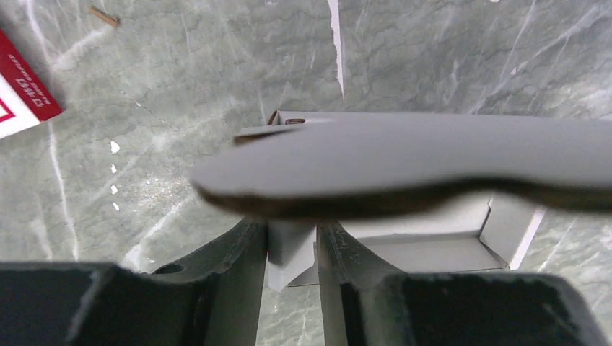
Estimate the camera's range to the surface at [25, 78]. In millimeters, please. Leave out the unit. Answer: 111
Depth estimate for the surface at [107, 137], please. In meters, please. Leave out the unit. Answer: 0.130
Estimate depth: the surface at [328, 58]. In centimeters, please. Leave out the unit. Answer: 13.1
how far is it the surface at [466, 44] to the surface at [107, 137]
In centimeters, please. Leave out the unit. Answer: 16.1
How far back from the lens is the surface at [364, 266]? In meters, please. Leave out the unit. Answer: 0.078
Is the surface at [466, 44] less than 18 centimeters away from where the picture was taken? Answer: Yes
